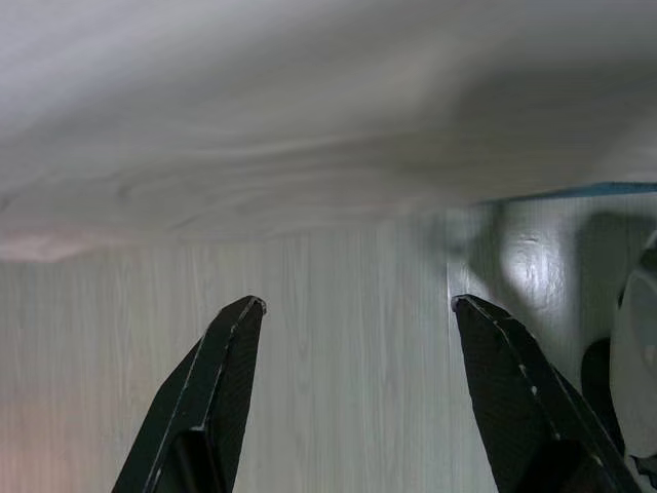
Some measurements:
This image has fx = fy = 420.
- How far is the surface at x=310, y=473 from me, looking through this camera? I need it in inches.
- 23.6 inches
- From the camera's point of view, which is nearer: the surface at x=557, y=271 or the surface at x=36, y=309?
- The surface at x=557, y=271
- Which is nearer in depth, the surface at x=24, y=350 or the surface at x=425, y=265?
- The surface at x=425, y=265
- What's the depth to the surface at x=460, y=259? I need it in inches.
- 21.4 inches
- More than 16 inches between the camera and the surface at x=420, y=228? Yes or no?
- Yes
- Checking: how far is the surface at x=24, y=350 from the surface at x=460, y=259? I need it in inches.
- 34.7 inches
